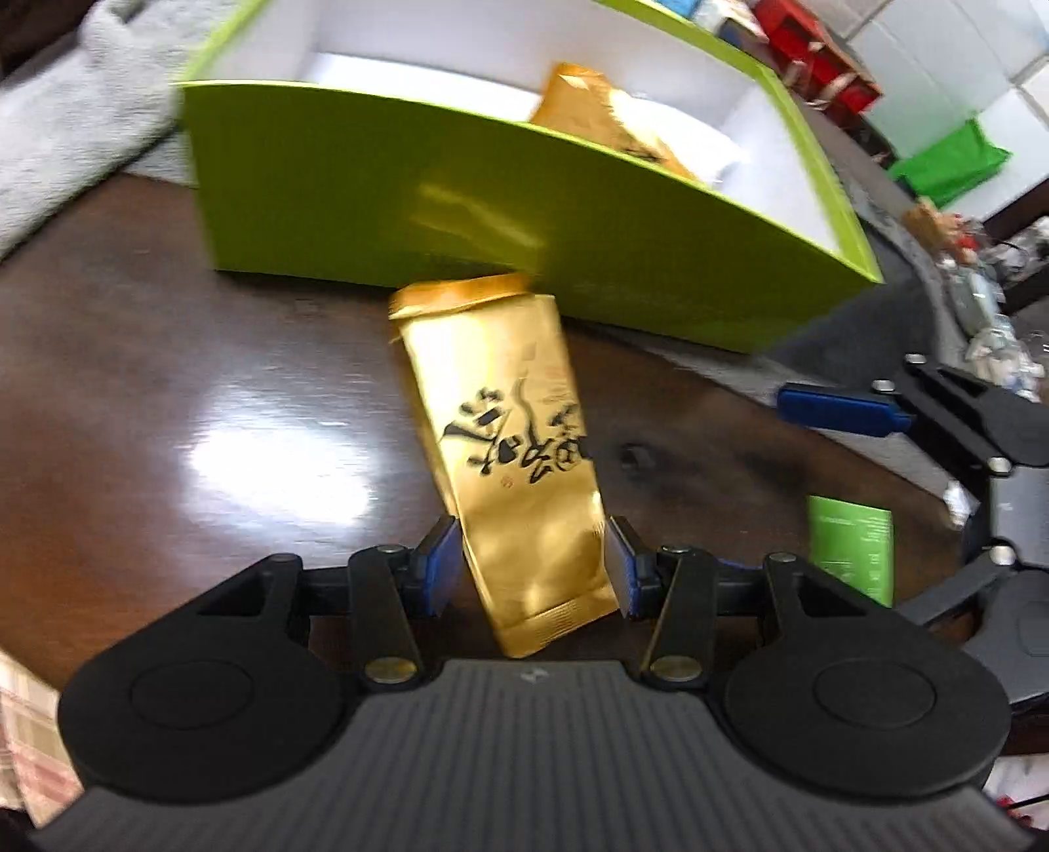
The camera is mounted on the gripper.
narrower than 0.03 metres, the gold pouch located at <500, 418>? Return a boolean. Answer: false
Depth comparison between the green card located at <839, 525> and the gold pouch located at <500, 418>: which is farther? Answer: The green card is further.
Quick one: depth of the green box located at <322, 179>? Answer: Roughly 13.2 centimetres.
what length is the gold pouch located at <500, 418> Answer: Approximately 13.3 centimetres.
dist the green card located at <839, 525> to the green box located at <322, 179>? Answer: 31.8 centimetres
